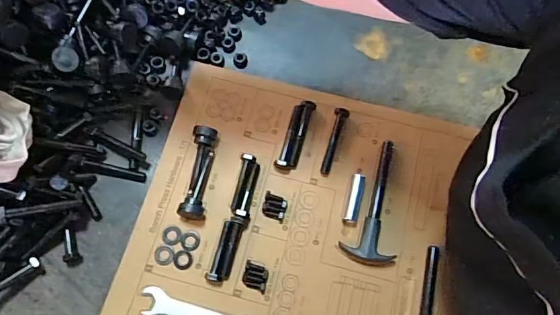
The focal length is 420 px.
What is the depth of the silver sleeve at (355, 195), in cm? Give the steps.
Endpoints: (360, 173), (349, 223)
Physical size ≈ 5.4 cm
Apparent size = √((360 − 349)² + (223 − 173)²) = 51 px
Distance from the camera = focal length × physical size ÷ apparent size = 420 × 5.4 ÷ 51 = 44.5 cm
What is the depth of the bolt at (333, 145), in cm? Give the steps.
Endpoints: (343, 107), (327, 176)
Physical size ≈ 7.7 cm
Apparent size = √((343 − 327)² + (176 − 107)²) = 71 px
Distance from the camera = focal length × physical size ÷ apparent size = 420 × 7.7 ÷ 71 = 45.5 cm
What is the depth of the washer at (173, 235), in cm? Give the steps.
Endpoints: (162, 235), (181, 235)
Physical size ≈ 2.0 cm
Apparent size = 181 − 162 = 19 px
Distance from the camera = focal length × physical size ÷ apparent size = 420 × 2.0 ÷ 19 = 44.2 cm
